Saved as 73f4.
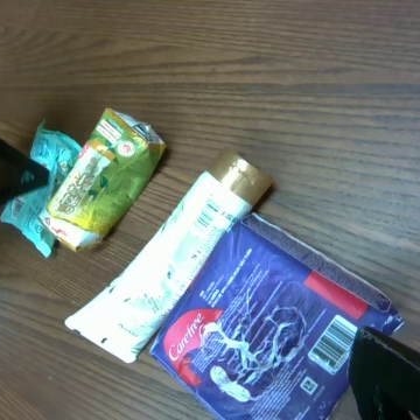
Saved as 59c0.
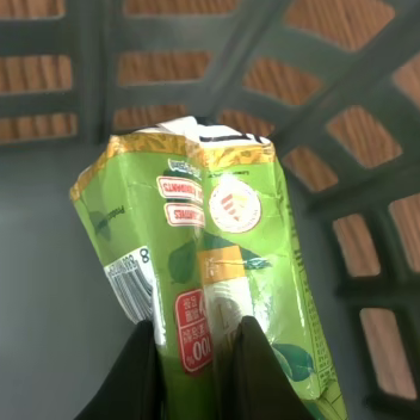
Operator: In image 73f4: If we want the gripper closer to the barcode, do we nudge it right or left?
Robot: right
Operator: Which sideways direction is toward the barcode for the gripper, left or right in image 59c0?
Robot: left
